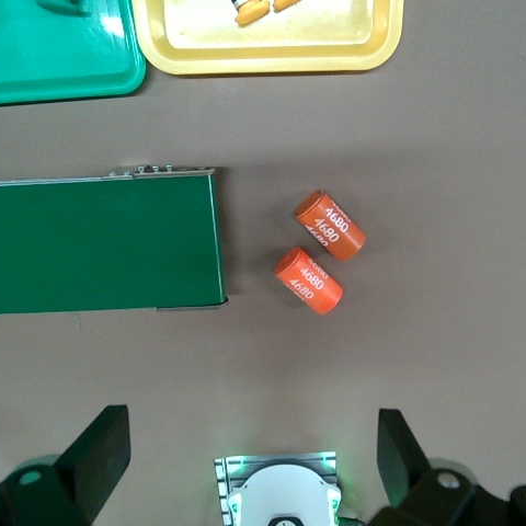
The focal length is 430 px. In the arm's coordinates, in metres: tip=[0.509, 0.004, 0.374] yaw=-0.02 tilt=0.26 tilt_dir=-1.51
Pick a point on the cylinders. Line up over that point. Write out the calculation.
Cylinders: pixel (309, 281)
Spot straight below the gripper: (266, 201)
Gap right in the image ≈ 0.051 m
Gap up in the image ≈ -0.092 m
Image right, in the arm's axes = (cos(yaw), sin(yaw)) = (cos(-0.02), sin(-0.02)) = (1.000, -0.020)
Image up, in the arm's axes = (-sin(yaw), cos(yaw)) = (0.020, 1.000)
Move = gap right × image right + gap up × image up = 0.051 × (1.000, -0.020) + (-0.092) × (0.020, 1.000) = (0.049, -0.093) m
Target = tip + move = (0.509, 0.004) + (0.049, -0.093) = (0.558, -0.089) m
Distance to move = √(0.049² + (-0.093)²) = 0.105 m
Lined up to begin with (within 0.02 m)? 0.105 ≥ 0.02, so no
